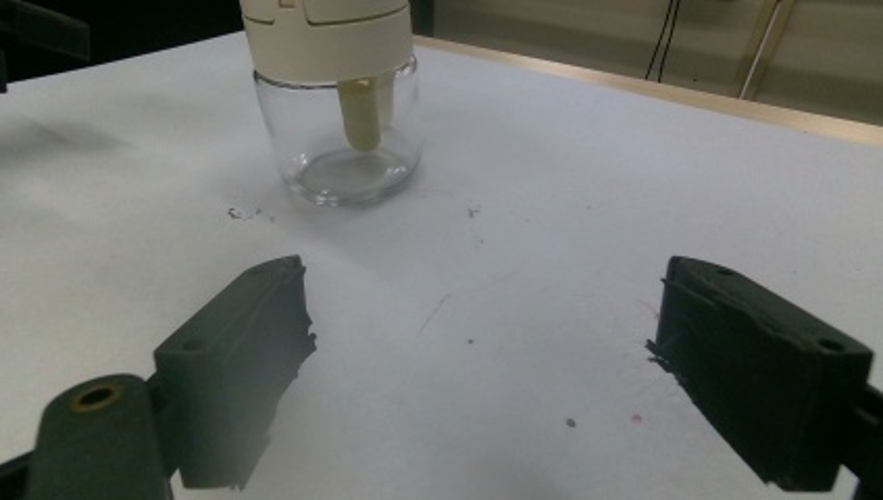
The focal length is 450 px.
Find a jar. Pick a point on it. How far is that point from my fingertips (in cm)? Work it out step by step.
Where the fingertips would meet: at (476, 276), depth ≈ 11.2 cm
Jar: at (340, 115), depth ≈ 21.7 cm
Ahead = object depth - fingertip depth = 21.7 - 11.2 = 10.5 cm
Right of the fingertips ≈ -5.7 cm
Down from the fingertips ≈ -7.1 cm
Total distance = √(ahead² + right² + down²) = √(10.5² + (-5.7)² + (-7.1)²) = 13.9 cm
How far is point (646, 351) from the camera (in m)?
0.17
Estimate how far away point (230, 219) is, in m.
0.24
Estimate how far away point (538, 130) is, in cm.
32.1
